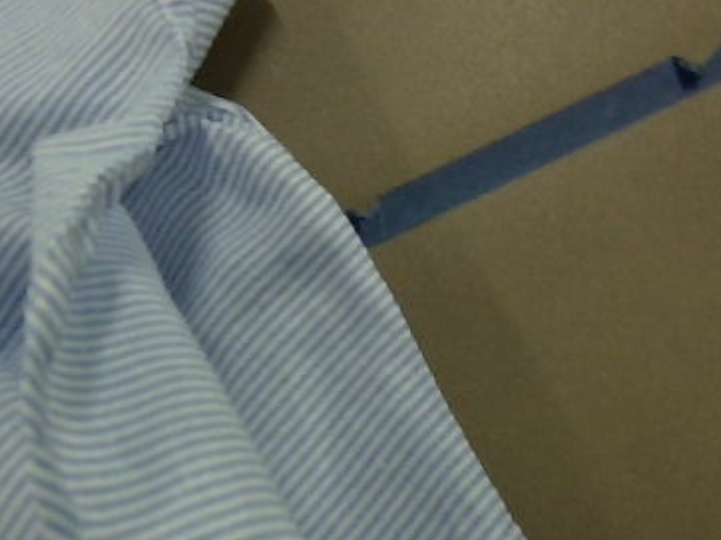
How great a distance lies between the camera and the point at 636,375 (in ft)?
0.565

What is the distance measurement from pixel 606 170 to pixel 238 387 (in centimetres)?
8.5

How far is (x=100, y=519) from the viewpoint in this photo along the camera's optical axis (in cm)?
14.2

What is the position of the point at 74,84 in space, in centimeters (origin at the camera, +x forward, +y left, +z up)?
(19.9, 6.1, 3.9)

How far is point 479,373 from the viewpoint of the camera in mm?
177

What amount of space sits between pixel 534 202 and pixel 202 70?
82mm

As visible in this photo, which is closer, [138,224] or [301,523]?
[301,523]

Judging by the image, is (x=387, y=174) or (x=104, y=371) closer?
(x=104, y=371)

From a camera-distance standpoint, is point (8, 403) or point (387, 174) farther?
point (387, 174)

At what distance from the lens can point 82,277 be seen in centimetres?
15.9

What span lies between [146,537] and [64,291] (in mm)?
43

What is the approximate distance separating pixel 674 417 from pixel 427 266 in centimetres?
5.5

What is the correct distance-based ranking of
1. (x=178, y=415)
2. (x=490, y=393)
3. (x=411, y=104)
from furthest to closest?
1. (x=411, y=104)
2. (x=490, y=393)
3. (x=178, y=415)

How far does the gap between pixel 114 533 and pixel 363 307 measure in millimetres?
63

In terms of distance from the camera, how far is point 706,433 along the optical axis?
16.7cm

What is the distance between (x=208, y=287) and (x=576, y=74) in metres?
0.088

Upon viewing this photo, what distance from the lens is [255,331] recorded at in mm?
181

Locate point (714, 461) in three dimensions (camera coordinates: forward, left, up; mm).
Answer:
(165, -64, -35)

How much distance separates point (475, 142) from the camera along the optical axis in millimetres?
193

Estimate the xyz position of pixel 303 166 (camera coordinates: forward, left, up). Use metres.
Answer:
(0.198, 0.012, 0.022)

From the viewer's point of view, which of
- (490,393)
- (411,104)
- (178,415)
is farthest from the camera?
(411,104)

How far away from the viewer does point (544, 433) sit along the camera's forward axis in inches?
6.78

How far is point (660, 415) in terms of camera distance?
0.169 m
